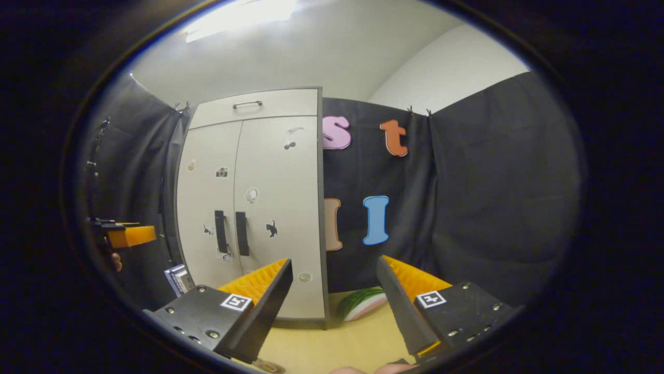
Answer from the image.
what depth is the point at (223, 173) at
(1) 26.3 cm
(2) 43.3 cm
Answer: (2)
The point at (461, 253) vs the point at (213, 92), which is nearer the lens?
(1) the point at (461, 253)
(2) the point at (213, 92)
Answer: (1)
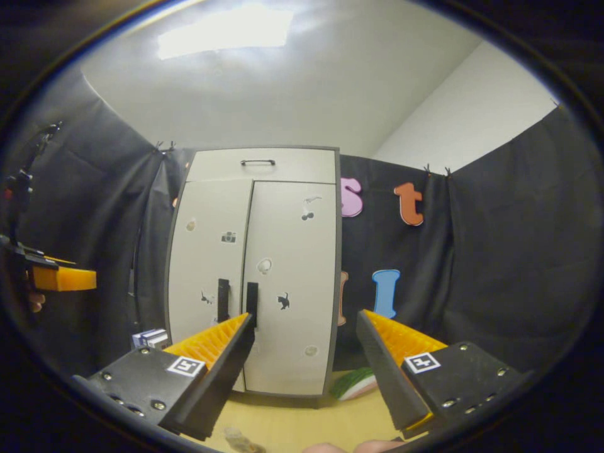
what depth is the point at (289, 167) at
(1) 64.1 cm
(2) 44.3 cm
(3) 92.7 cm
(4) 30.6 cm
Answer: (1)
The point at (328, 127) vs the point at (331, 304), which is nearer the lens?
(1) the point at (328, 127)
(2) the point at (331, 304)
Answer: (2)
